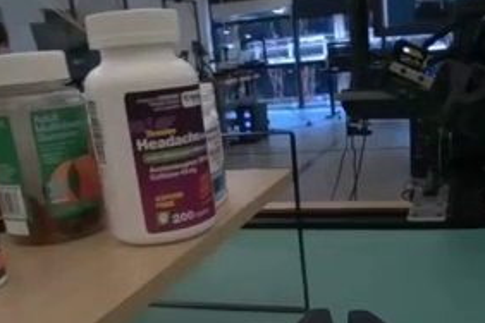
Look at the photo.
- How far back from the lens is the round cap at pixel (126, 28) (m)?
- 0.293 meters
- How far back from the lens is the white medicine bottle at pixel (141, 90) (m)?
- 0.295 meters
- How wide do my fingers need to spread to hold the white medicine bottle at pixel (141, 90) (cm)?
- 6.1 centimeters
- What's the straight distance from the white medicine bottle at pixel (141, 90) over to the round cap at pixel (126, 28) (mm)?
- 33 millimeters
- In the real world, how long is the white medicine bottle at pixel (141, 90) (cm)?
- 12.5 centimeters
